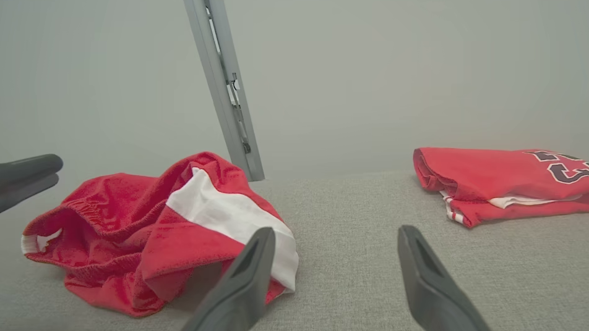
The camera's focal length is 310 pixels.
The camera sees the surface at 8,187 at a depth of 16.6 cm.
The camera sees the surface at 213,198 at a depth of 22.8 cm.
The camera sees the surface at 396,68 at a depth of 65.4 cm.
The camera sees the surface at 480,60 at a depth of 61.8 cm.
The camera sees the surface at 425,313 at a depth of 7.1 cm.
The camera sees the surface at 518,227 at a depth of 27.2 cm.
